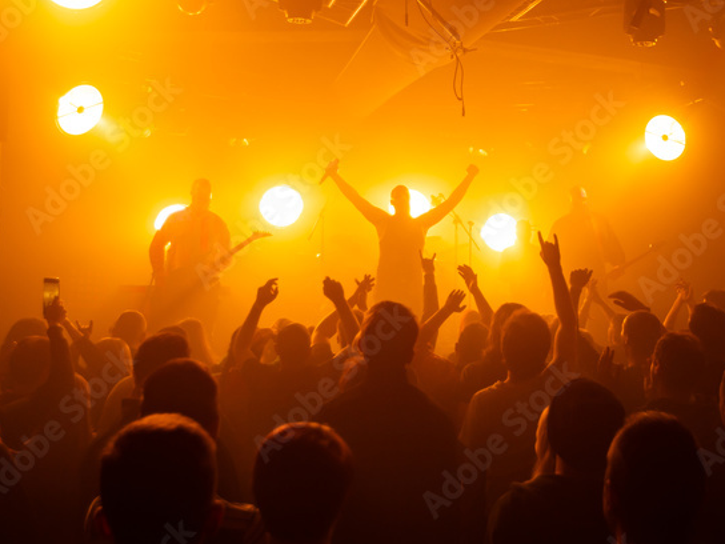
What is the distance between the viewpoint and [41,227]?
13.4 metres

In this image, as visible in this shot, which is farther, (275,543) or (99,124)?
(99,124)

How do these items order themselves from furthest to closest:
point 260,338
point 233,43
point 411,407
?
point 233,43 → point 260,338 → point 411,407

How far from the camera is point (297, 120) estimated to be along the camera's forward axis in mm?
14096

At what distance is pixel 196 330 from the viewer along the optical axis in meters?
5.76

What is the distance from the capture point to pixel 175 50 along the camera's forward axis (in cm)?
1267

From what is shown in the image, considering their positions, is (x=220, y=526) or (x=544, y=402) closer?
(x=220, y=526)

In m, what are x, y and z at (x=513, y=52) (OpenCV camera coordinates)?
(1.96, -2.84, 11.05)

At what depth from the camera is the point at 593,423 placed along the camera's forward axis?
92.6 inches

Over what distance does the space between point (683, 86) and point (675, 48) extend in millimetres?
506

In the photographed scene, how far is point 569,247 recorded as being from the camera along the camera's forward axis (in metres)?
12.0

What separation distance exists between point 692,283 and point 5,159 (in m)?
9.91

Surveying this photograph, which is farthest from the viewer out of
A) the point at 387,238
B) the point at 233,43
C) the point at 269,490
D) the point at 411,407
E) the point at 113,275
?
the point at 113,275

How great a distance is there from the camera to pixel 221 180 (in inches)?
565

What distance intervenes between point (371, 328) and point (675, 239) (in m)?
10.3

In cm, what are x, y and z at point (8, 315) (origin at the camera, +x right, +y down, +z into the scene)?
(-519, 62, 1309)

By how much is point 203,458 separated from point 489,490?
1885mm

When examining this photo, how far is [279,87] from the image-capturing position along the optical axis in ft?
44.6

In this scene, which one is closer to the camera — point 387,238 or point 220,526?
point 220,526

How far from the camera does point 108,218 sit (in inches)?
549

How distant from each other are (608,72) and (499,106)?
2275 millimetres

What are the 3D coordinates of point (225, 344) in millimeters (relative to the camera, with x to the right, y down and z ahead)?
(-1970, 1037, 12813)

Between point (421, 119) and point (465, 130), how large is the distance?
790mm
